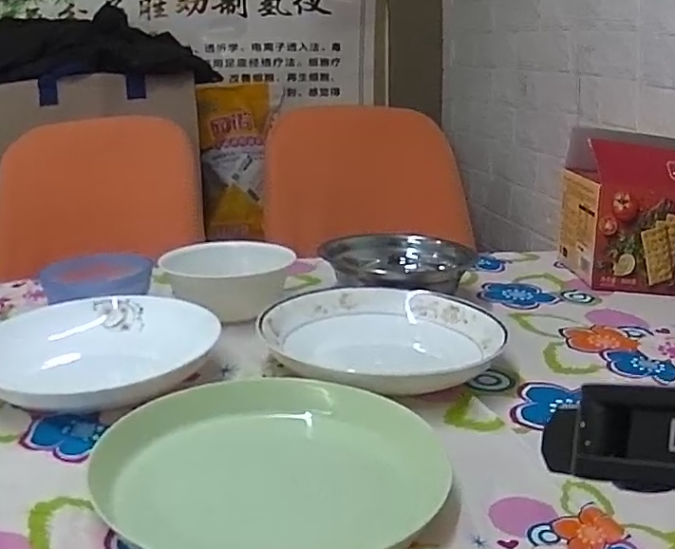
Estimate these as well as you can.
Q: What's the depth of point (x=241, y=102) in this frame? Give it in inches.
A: 60.7 in from the camera.
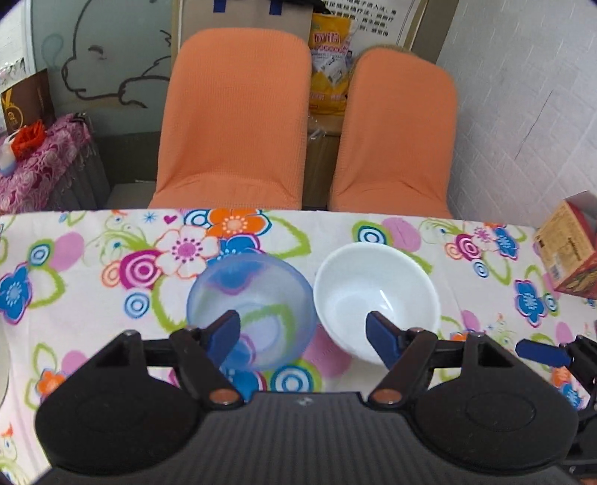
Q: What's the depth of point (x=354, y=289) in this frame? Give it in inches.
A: 10.5 in from the camera.
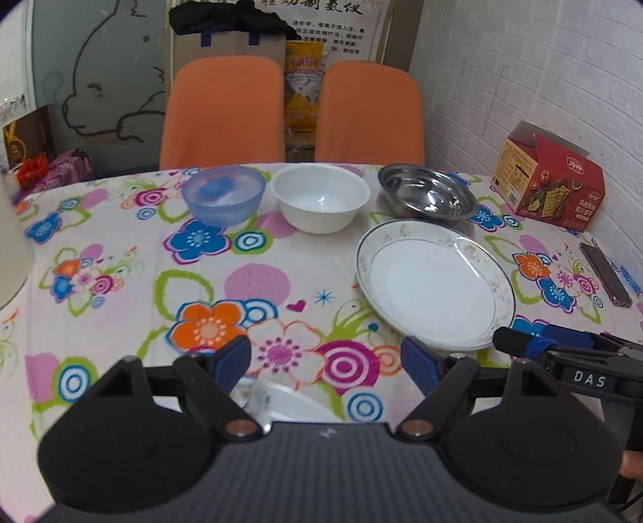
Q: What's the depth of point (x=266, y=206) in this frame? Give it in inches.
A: 14.7 in from the camera.
